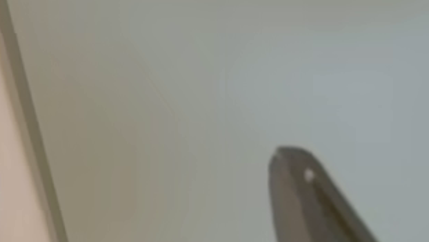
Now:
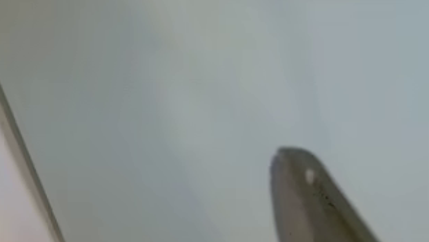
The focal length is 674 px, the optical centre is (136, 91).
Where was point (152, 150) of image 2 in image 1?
out of view
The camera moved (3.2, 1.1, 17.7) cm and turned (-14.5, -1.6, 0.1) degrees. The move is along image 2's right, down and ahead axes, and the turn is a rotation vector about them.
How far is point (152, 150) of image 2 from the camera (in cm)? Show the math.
Match in image 1: out of view, so can't triangulate
Depth ≈ 29.4 cm
